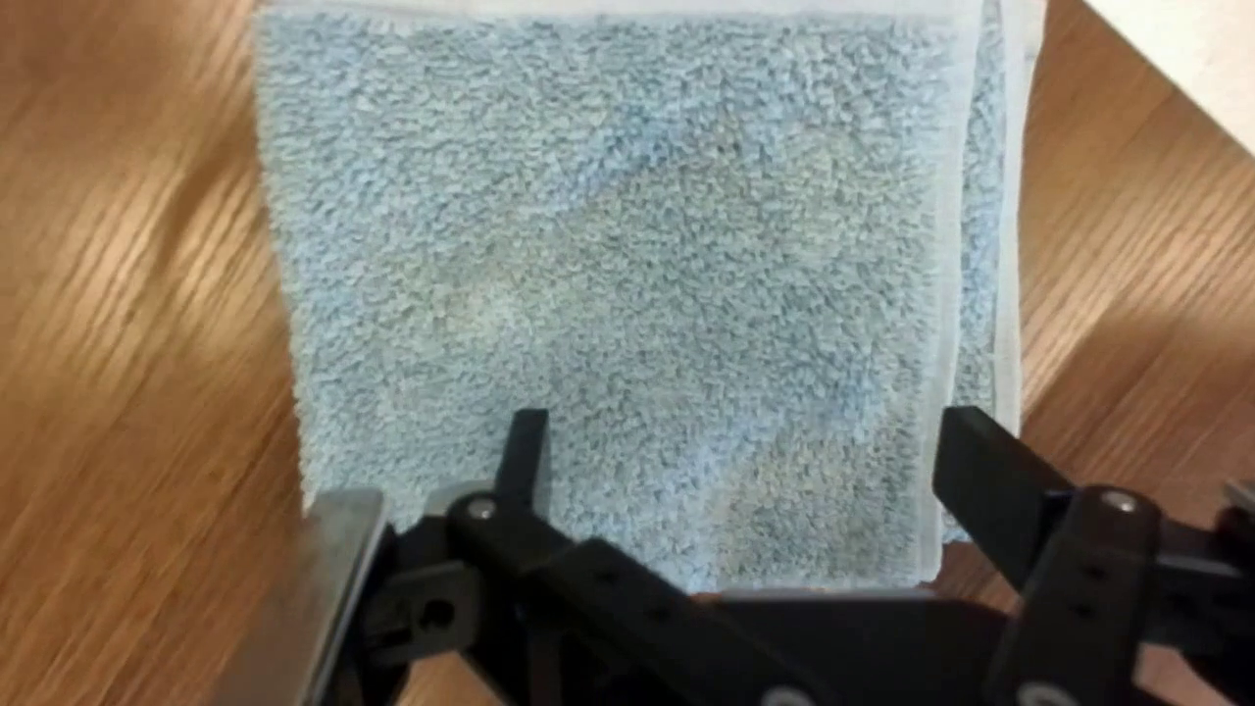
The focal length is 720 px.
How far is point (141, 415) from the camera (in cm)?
17.7
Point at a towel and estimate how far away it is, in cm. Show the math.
Pixel: (627, 275)
Endpoints: (283, 295), (959, 295)
Size in the image = 959 - 283 = 676 px
Actual size ~ 16.7 cm
Depth = focal length * actual size / size in the image = 720 * 16.7 / 676 = 17.8 cm
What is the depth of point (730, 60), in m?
0.164
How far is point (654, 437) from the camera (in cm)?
18.4
